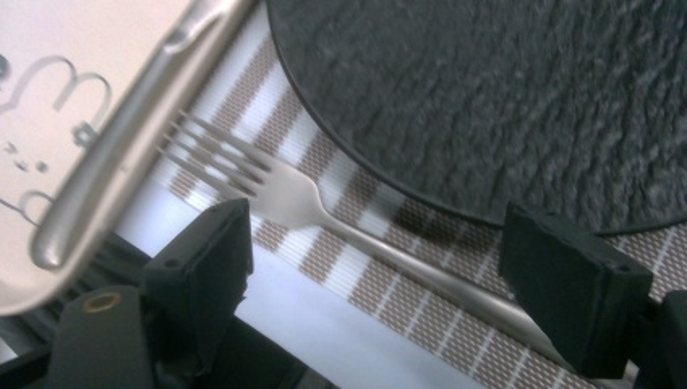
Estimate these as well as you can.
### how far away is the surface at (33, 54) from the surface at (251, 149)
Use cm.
12.5cm

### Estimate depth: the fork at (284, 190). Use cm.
14.6cm

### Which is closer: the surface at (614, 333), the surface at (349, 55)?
The surface at (614, 333)

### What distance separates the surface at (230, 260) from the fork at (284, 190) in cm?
6.5cm

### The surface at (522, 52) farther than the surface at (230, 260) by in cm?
5.4cm

